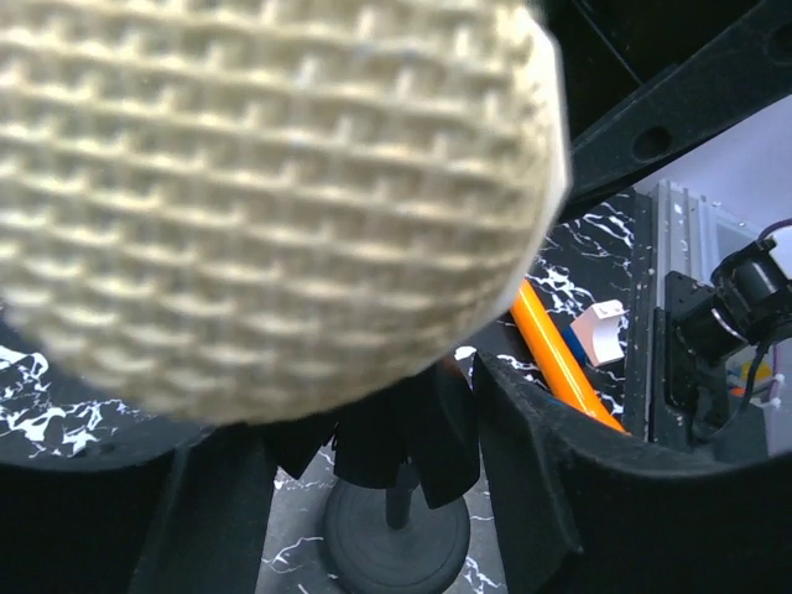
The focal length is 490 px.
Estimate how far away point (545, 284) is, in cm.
56.1
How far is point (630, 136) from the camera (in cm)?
13.0
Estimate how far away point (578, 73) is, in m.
0.159
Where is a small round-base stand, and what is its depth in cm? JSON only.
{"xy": [391, 545], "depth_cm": 37.0}
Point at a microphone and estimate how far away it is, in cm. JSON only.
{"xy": [270, 201], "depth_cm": 4.9}
